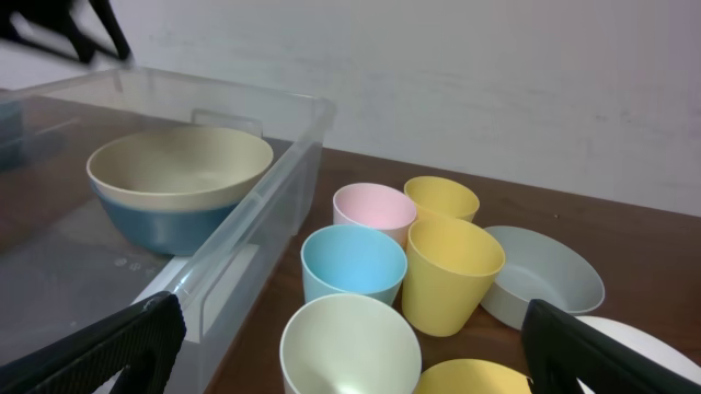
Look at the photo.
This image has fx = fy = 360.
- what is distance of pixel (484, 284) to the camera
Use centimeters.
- Approximately 26.3 cm.
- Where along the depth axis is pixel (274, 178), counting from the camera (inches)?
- Approximately 9.4 in.
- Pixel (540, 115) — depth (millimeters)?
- Approximately 538 mm.
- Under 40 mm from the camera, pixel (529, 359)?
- No.
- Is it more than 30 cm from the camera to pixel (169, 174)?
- Yes.
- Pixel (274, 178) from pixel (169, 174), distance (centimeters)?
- Approximately 22.6 cm.
